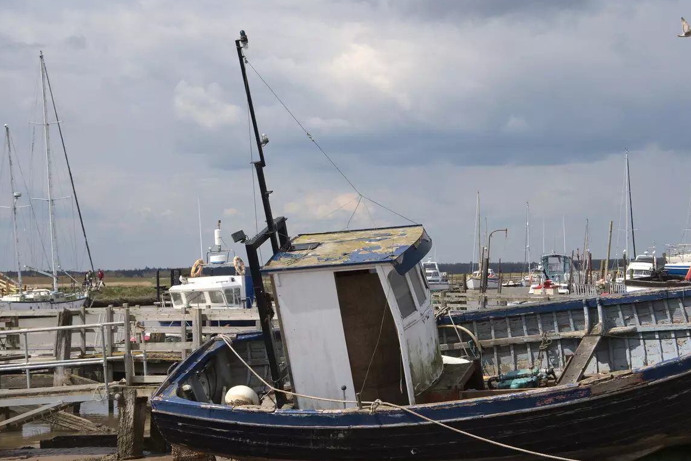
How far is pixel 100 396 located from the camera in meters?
14.6

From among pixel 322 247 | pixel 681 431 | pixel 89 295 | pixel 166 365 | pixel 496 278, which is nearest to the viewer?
pixel 681 431

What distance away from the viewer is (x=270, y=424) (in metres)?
10.4

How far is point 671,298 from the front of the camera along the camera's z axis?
12255 millimetres

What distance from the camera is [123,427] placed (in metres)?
13.7

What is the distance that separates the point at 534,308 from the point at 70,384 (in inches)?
396

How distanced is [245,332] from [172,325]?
12922 mm

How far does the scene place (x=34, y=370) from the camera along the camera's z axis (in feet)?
69.1

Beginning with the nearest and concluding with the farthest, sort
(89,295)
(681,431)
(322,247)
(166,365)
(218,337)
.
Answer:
(681,431), (322,247), (218,337), (166,365), (89,295)

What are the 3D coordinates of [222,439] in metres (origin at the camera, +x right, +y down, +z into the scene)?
(-1.61, 2.75, 10.83)

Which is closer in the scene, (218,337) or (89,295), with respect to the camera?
(218,337)

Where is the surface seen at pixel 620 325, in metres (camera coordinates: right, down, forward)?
(4.32, 1.48, 12.60)

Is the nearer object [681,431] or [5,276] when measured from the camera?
[681,431]

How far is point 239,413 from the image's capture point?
1063cm

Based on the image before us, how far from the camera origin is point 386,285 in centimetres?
1038

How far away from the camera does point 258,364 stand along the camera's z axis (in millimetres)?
13685

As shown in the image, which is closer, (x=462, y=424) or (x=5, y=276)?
(x=462, y=424)

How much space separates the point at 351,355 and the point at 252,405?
5.19 ft

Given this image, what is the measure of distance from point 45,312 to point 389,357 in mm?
13201

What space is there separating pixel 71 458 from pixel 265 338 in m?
5.27

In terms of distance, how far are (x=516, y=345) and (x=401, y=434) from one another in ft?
13.9

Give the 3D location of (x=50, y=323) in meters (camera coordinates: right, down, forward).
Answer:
(-10.96, 3.47, 31.18)

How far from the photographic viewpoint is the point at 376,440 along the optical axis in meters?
9.95
